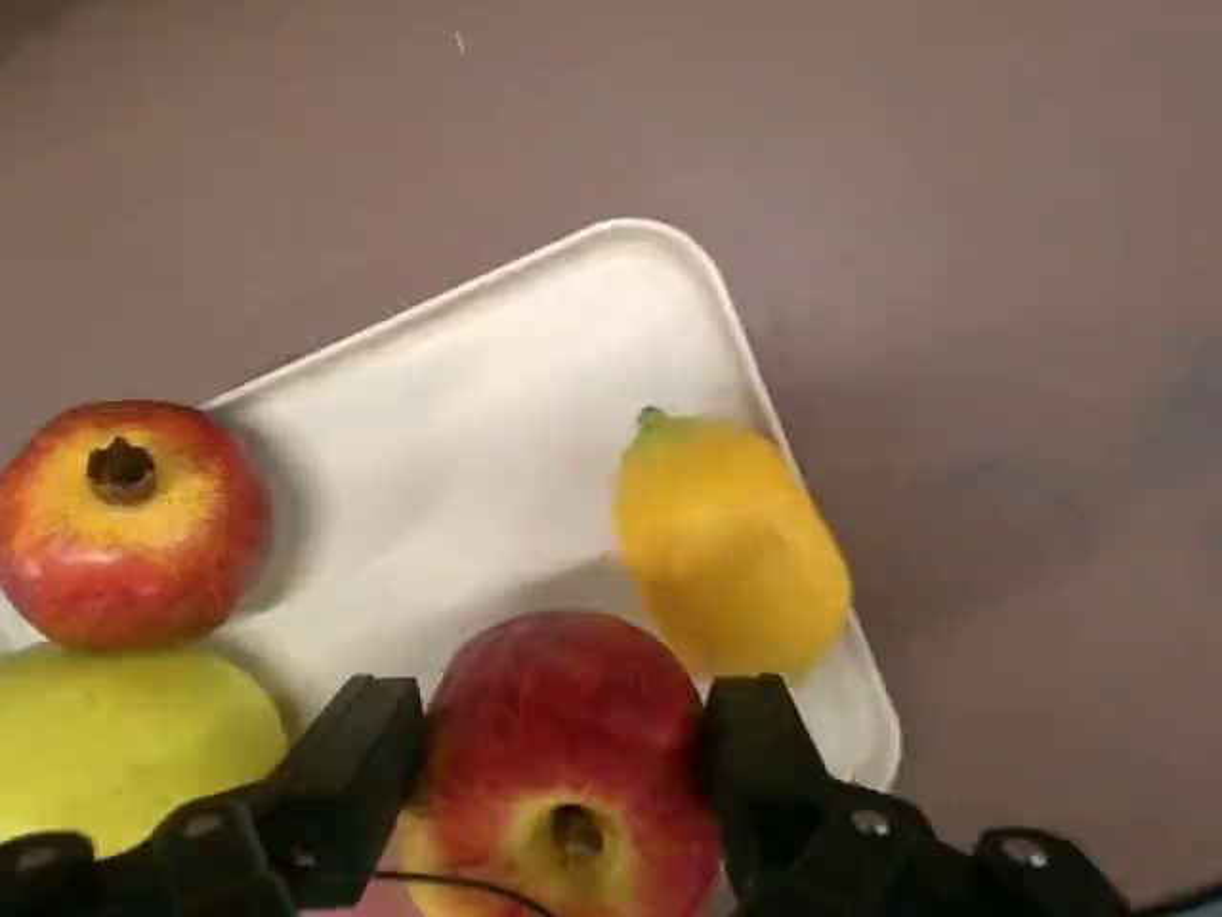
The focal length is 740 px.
### How wide is the lemon near column 730, row 541, for grasping purposes, in inches?
2.2

### longest dimension the lemon near column 730, row 541
Measure in inches.
3.6

### Distance of the lemon near column 730, row 541 relative to the red apple near column 556, row 755, in inches?
3.5

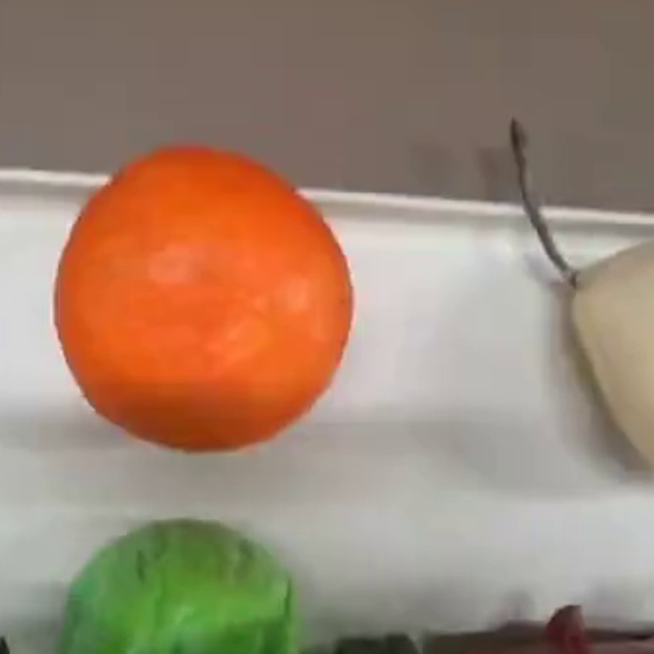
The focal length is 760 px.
### How wide is the orange near column 203, row 296, for grasping purposes, in inches?
2.7

